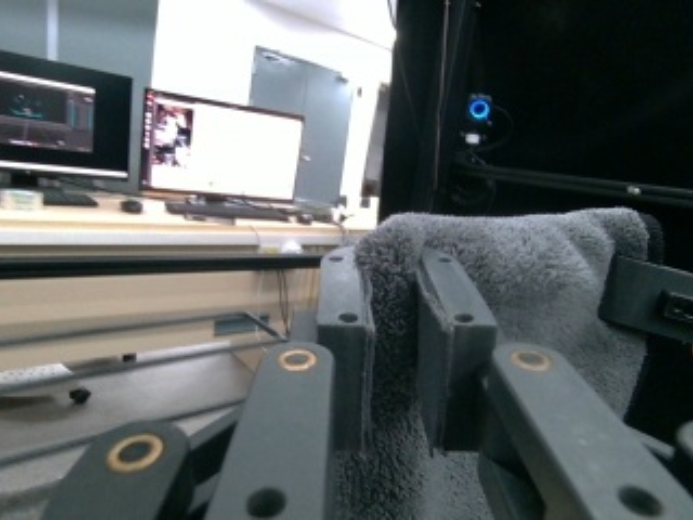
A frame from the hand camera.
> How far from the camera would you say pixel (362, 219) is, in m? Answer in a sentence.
The depth is 2.05 meters.
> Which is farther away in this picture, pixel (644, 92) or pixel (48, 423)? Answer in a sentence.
Pixel (48, 423) is deeper.
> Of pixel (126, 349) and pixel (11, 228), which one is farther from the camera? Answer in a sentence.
Pixel (126, 349) is further.
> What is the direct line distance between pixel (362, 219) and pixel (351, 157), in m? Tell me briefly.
~3.68 meters
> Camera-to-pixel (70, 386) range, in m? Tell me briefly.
1.71 meters or so.
